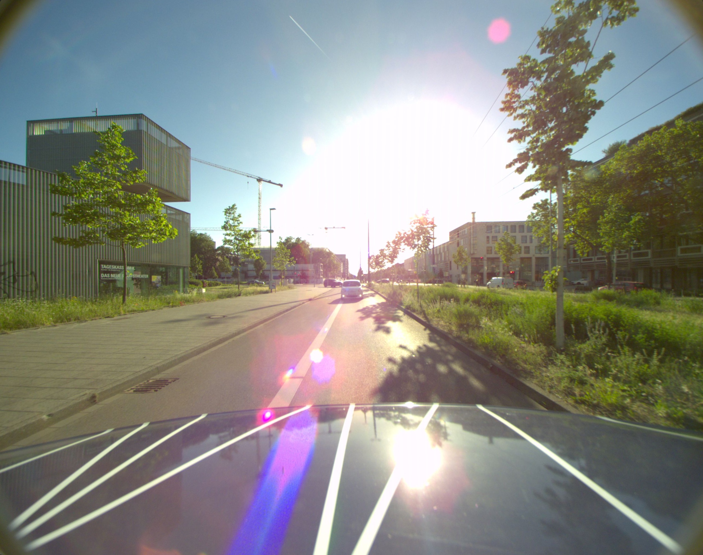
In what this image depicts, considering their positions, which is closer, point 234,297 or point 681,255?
point 234,297

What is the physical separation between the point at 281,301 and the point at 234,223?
9548mm

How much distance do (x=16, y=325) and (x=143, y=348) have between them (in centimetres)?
462

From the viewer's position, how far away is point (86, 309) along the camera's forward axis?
33.8ft

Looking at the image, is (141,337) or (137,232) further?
(137,232)

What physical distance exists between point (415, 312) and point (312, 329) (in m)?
4.37

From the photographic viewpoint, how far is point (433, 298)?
11836 mm

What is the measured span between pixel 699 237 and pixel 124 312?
46.3 m

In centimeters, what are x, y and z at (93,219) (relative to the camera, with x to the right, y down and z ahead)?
(-1008, -236, 961)

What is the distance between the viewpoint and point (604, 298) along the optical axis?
1338 centimetres

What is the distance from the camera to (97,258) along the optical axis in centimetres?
1499

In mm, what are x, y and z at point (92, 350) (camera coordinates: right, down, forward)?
(-5855, 1581, 5547)

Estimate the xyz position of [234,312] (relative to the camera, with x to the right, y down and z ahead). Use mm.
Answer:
(-5528, 1511, 11526)

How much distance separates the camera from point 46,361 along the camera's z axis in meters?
4.83

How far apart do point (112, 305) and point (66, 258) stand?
6258 millimetres

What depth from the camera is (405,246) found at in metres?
14.2

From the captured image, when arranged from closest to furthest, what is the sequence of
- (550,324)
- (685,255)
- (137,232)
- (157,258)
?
1. (550,324)
2. (137,232)
3. (157,258)
4. (685,255)

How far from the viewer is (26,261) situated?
11.9m

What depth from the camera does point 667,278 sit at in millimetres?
38489

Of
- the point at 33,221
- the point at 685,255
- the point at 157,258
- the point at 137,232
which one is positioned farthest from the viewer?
the point at 685,255

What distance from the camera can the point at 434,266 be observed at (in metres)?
49.2

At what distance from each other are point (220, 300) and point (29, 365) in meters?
12.5

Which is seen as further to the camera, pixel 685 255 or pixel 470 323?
pixel 685 255
